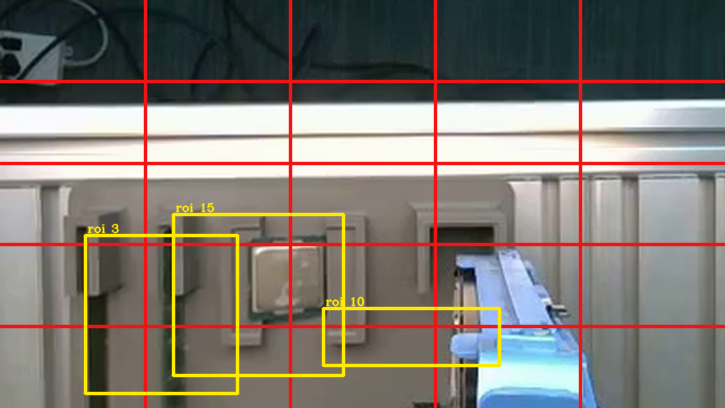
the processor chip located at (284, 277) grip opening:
3 centimeters
